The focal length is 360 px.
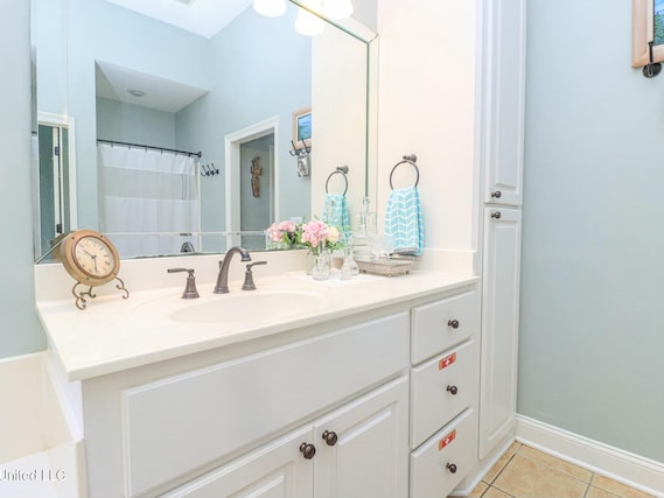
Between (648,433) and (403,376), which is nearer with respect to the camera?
(403,376)

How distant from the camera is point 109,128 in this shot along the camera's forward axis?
3.48 feet

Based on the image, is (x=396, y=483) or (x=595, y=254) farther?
(x=595, y=254)

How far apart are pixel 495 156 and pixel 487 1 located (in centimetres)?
58

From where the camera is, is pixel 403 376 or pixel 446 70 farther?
pixel 446 70

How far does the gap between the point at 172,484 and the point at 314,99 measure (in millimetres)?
1469

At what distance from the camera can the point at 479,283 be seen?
4.62 ft

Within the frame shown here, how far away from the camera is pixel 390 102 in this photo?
167 centimetres

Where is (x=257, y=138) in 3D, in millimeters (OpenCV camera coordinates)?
(-296, -442, 1430)

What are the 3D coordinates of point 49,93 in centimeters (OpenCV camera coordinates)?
(-74, -41, 95)

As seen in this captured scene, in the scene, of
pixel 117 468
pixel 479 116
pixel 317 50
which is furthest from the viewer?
pixel 317 50

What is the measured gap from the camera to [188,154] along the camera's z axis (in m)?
1.22

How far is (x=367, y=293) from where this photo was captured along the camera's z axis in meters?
1.06

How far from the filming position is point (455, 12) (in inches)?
55.3

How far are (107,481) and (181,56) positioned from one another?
3.95ft

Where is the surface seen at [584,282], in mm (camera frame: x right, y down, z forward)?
(1098, 147, 1537)

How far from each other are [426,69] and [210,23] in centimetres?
87

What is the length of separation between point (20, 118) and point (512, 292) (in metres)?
1.84

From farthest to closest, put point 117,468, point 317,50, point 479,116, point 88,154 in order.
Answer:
point 317,50 → point 479,116 → point 88,154 → point 117,468

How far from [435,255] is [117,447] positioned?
126 cm

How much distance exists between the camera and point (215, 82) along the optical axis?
127 cm

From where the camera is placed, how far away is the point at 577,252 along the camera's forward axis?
1.55 metres

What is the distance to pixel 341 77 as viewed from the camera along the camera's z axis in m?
1.71
